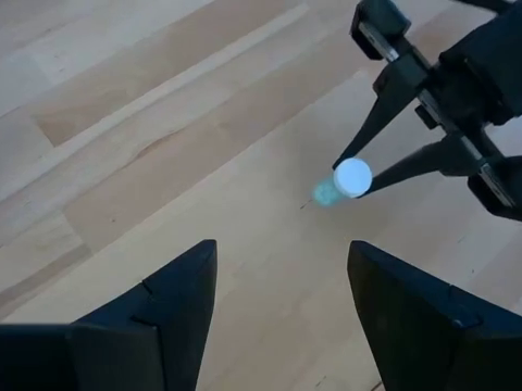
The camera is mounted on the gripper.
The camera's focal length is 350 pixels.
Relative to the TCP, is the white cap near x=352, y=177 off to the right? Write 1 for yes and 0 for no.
1
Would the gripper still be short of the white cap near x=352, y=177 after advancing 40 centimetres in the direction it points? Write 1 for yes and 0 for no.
0
